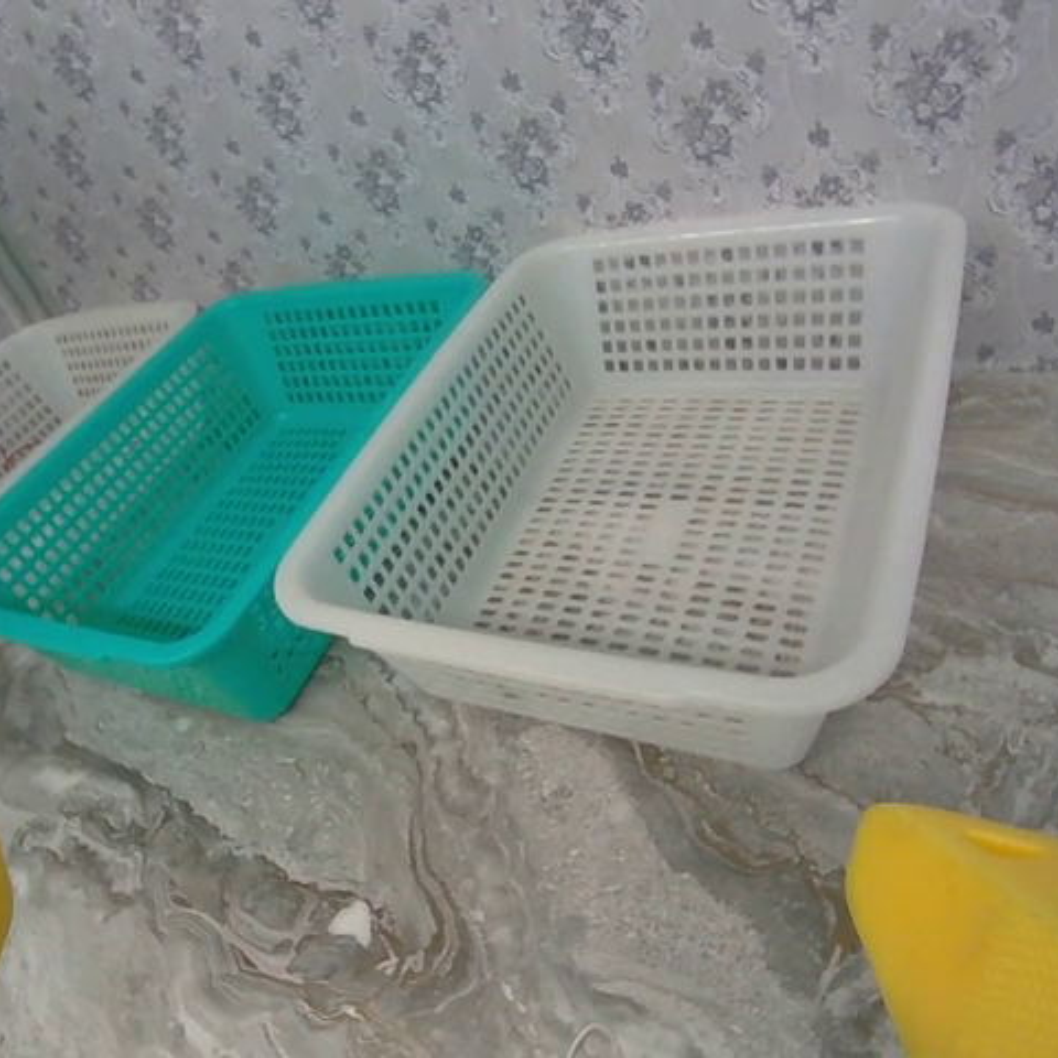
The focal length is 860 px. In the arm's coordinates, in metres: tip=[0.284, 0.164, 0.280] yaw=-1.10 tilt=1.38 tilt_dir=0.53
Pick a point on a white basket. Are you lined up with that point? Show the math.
White basket: at (633, 519)
Where the gripper would land if lowered straight down: below the picture
Offset right in the picture ≈ 0.049 m
Offset up in the picture ≈ 0.351 m
Picture right, in the arm's axes = (cos(yaw), sin(yaw)) = (cos(-1.10), sin(-1.10)) = (0.454, -0.891)
Picture up, in the arm's axes = (-sin(yaw), cos(yaw)) = (0.891, 0.454)
Move = offset right * picture right + offset up * picture up = 0.049 * (0.454, -0.891) + 0.351 * (0.891, 0.454) = (0.335, 0.116) m
Goal = tip + move = (0.284, 0.164) + (0.335, 0.116) = (0.619, 0.280) m
Length of the move = sqrt(0.335^2 + 0.116^2) = 0.355 m
Lined up (within 0.02 m)? 0.355 >= 0.02, so no
